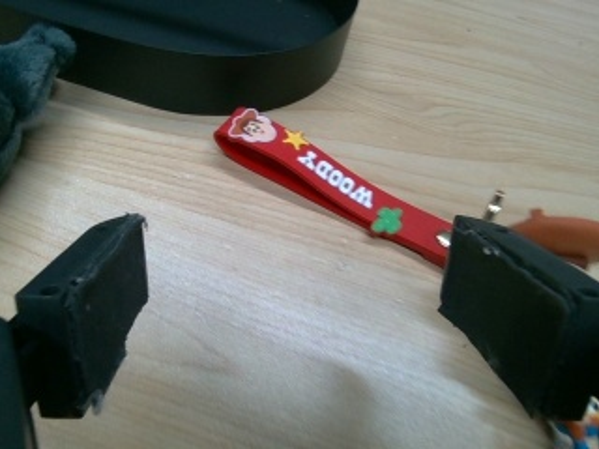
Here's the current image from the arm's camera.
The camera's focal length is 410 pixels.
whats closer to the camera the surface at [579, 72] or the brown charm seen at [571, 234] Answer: brown charm seen at [571, 234]
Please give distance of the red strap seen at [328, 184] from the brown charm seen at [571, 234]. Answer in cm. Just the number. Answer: 7.6
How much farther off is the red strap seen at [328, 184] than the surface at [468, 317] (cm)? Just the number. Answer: 6.6
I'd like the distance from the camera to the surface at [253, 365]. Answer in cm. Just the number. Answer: 11.9
